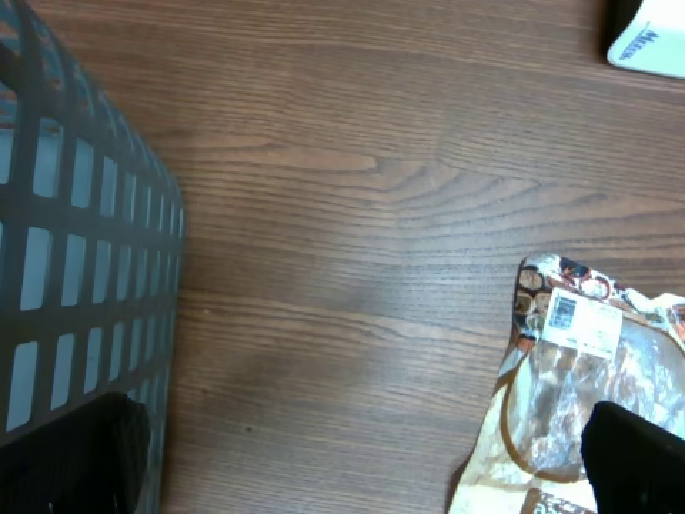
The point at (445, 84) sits 14.4 inches from the camera.
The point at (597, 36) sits 14.5 inches from the camera.
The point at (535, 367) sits 13.7 inches from the camera.
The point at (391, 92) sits 14.4 inches from the camera.
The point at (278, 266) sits 14.1 inches from the camera.
